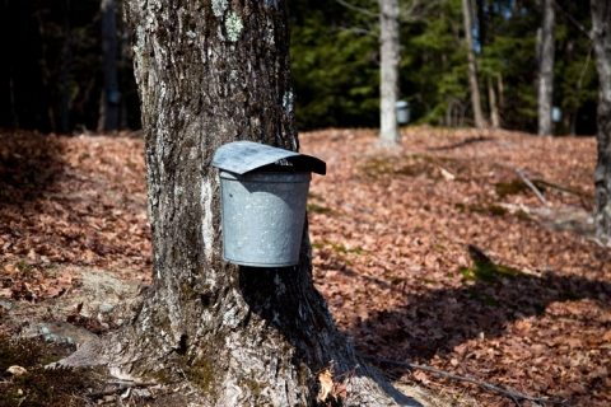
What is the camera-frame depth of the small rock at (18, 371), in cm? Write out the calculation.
Edges: (8, 367), (26, 373)
Actual size parallel to the image plane ≈ 9.5 cm
Size in the image = √((26 - 8)² + (373 - 367)²) = 19 px
Focal length ≈ 590 px
Distance from the camera = focal length · actual size / size in the image = 590 · 9.5 / 19 = 295.0 cm
